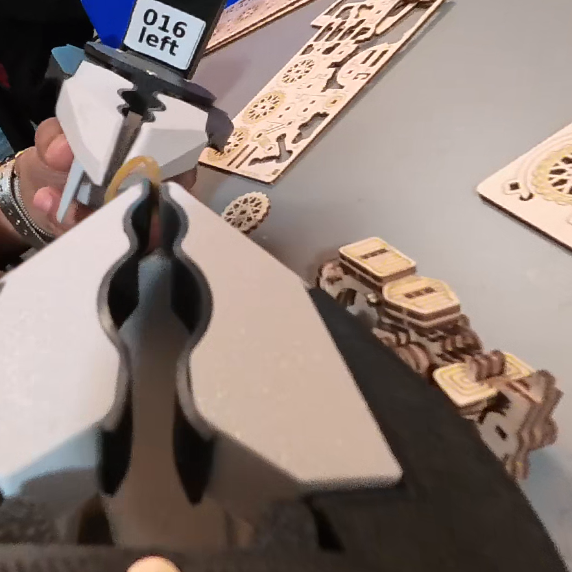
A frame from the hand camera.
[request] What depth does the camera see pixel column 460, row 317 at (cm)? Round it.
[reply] 16 centimeters
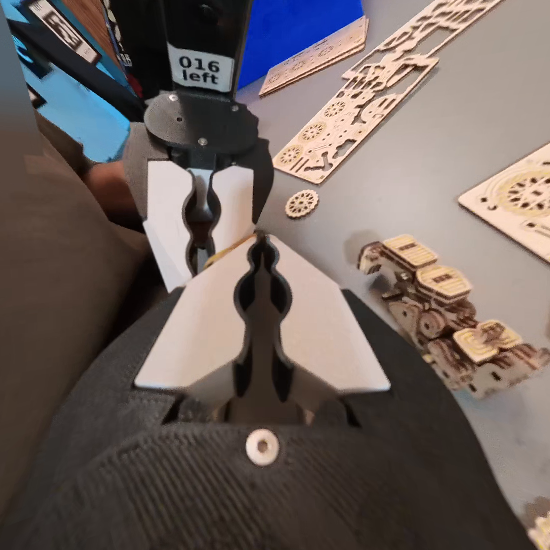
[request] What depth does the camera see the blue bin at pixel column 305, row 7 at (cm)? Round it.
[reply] 38 centimeters
